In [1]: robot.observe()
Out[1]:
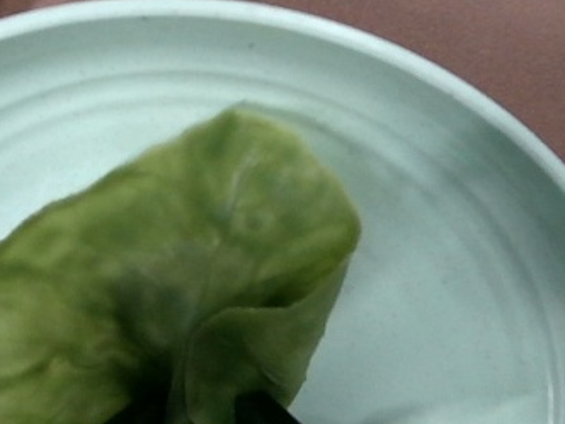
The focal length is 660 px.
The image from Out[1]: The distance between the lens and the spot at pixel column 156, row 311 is 13.3 cm.
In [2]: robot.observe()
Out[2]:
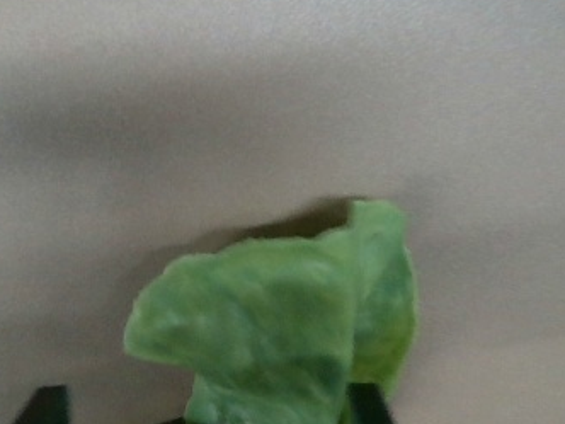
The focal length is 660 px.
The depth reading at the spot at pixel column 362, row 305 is 16.8 cm.
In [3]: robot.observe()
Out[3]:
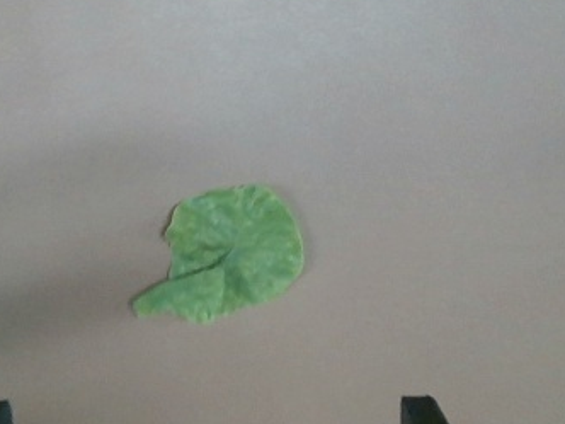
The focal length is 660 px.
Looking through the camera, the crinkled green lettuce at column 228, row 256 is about 54.8 cm away.
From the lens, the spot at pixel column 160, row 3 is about 49.7 cm away.
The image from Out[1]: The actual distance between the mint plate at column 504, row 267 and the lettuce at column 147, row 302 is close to 7.5 cm.
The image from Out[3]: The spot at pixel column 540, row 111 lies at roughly 56.1 cm from the camera.
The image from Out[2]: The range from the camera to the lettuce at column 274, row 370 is 16.3 cm.
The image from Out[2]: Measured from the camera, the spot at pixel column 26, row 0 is 15.7 cm away.
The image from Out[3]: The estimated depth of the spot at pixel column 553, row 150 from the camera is 57.0 cm.
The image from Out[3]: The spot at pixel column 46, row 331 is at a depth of 53.9 cm.
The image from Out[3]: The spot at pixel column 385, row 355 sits 58.8 cm from the camera.
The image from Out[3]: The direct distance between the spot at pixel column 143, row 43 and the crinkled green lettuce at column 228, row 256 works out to 18.5 cm.
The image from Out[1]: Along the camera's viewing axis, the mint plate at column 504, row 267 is 14.1 cm out.
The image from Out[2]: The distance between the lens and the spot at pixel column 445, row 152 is 17.4 cm.
